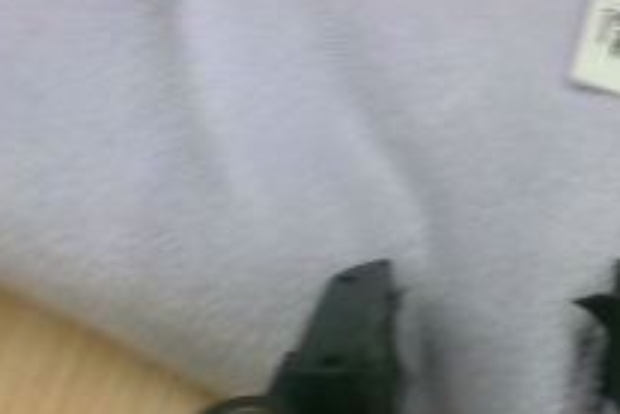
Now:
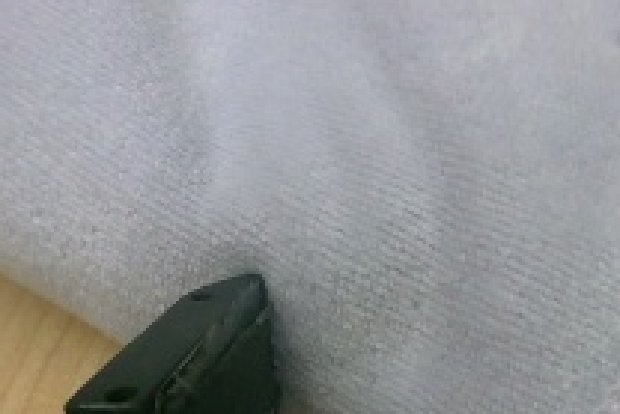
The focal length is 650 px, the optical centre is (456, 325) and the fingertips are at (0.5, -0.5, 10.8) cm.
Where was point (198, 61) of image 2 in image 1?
[207, 111]
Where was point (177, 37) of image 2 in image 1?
[187, 91]
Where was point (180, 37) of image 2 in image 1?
[190, 91]
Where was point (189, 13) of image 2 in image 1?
[196, 70]
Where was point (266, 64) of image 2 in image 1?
[268, 115]
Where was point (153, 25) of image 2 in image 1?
[167, 81]
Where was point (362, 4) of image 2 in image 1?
[347, 68]
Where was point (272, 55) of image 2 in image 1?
[272, 108]
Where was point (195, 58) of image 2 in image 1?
[204, 108]
